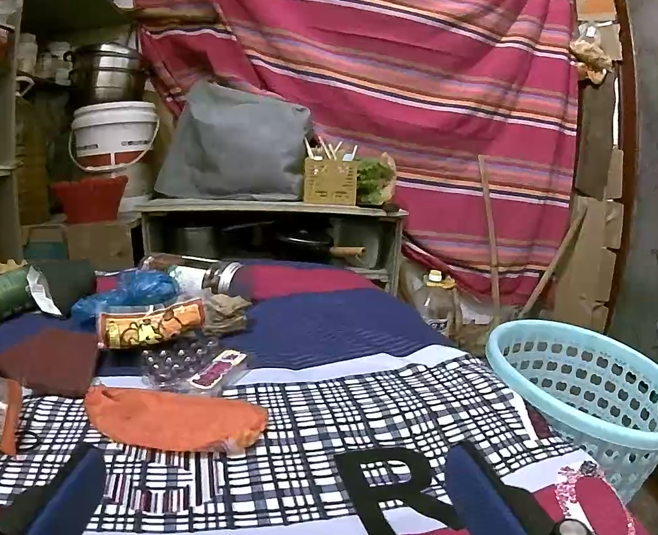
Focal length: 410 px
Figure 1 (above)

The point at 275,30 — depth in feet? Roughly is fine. I'd estimate 4 feet.
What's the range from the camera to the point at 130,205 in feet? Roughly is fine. Roughly 4 feet from the viewpoint.
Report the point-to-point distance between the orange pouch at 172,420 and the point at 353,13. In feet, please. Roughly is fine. It comes to 5 feet.
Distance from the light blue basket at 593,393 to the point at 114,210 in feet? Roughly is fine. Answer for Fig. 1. It's about 4 feet.
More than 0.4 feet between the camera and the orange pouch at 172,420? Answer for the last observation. Yes.
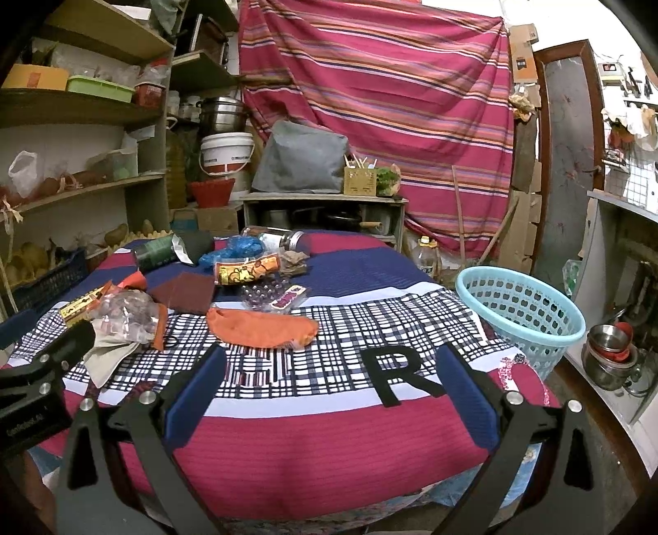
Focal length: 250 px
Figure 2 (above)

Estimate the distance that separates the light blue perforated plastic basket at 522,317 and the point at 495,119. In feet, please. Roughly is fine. It's about 5 feet.
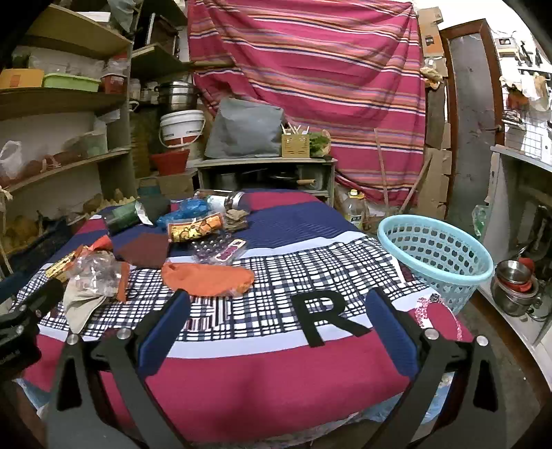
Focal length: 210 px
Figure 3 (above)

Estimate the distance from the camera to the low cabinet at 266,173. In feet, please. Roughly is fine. Roughly 4 feet from the viewpoint.
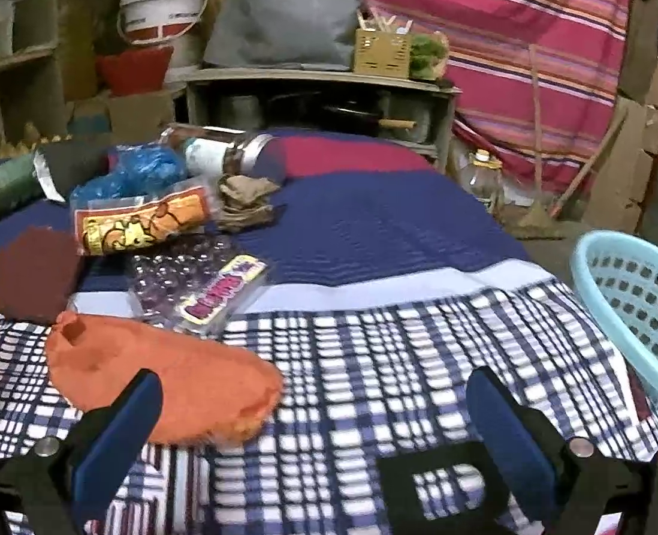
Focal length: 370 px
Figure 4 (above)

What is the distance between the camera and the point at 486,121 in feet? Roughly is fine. Somewhere near 4 feet.
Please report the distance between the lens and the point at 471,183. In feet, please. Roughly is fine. 4 feet from the camera.
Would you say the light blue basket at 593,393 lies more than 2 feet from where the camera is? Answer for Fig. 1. No.
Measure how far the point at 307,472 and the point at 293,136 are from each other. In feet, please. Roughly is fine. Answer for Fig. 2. The distance is about 4 feet.
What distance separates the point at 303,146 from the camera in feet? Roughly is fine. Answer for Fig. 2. Estimated at 4 feet.
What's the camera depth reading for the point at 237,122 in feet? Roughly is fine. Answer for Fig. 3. 4 feet or so.
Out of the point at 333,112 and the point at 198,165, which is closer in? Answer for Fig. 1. That's the point at 198,165.
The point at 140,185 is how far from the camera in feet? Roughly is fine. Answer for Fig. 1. It's about 4 feet away.
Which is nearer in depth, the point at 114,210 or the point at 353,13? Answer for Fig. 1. The point at 114,210, it seems.
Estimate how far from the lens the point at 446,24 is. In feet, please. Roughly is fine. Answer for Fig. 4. I'd say 4 feet.
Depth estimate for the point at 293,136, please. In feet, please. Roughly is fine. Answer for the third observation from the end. I'd say 4 feet.
